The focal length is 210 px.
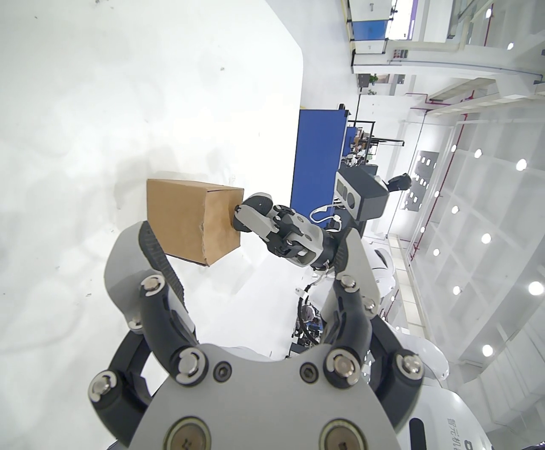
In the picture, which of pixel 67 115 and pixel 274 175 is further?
pixel 274 175

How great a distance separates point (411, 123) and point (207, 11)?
7473mm

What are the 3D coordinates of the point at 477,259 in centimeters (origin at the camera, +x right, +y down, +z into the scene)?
(464.9, 63.2, 417.8)

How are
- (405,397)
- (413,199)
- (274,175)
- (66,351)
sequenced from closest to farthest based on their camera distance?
(405,397), (66,351), (274,175), (413,199)

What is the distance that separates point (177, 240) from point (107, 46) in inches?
7.18

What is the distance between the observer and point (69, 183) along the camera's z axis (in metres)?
0.155

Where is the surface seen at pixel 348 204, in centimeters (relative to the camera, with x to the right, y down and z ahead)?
(9.5, -2.9, 23.2)

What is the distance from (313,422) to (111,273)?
0.083 metres

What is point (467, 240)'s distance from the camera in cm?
452.2

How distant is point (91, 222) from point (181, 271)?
0.148 m

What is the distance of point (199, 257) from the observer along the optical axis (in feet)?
0.713

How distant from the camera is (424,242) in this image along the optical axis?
242.45 inches

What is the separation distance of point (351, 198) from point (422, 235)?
25.004 ft

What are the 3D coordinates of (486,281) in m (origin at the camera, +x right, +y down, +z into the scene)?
(4.520, 1.050, 3.832)

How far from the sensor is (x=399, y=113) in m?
5.692

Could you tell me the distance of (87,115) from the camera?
15.6cm

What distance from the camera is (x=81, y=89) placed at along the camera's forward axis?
0.482ft

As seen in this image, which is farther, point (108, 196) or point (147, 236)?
point (108, 196)

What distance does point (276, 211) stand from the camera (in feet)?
0.903

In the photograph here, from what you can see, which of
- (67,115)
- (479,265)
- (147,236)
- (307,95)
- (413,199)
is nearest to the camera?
(147,236)

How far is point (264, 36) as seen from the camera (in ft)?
1.224

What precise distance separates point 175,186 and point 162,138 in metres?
0.066

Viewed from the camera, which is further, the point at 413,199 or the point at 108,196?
the point at 413,199
